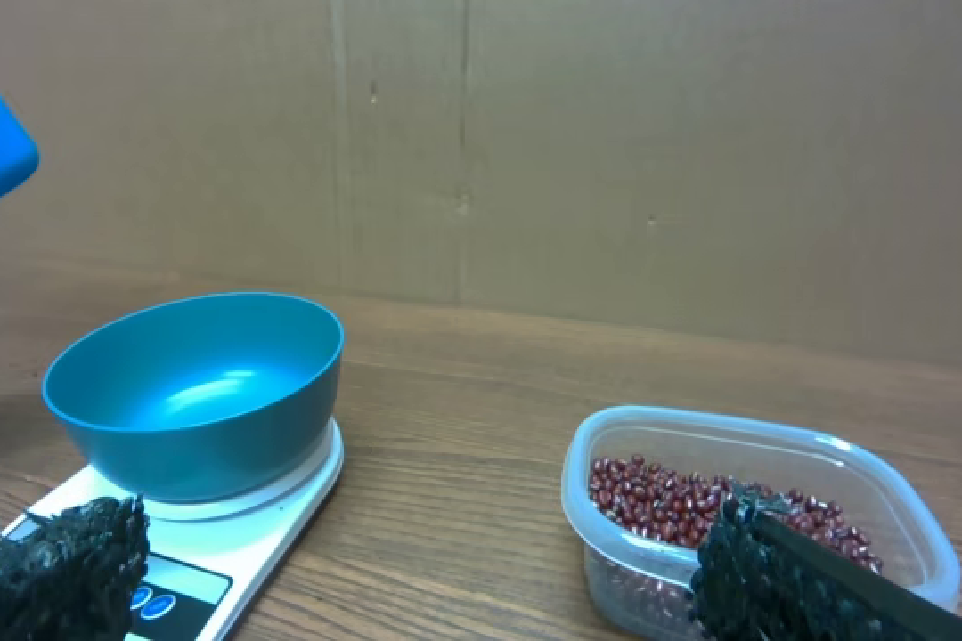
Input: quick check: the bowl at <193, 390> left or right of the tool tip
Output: left
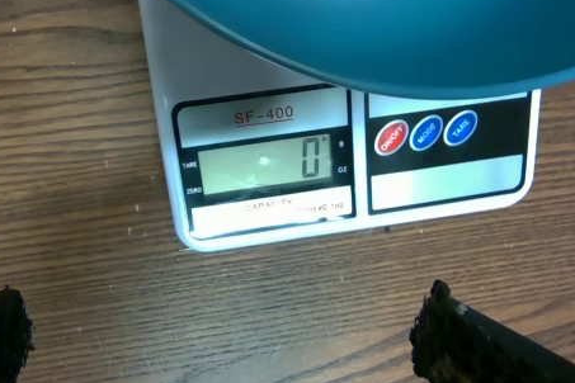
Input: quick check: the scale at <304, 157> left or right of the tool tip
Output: right
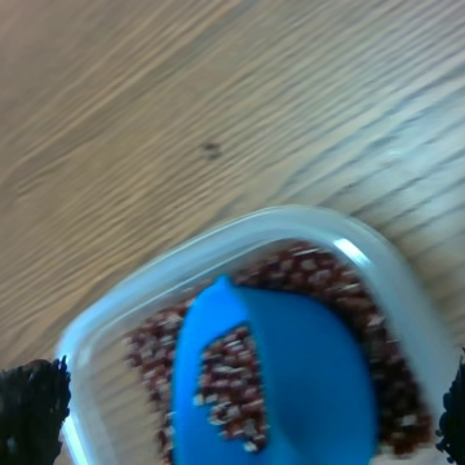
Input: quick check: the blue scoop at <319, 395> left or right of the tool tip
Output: right
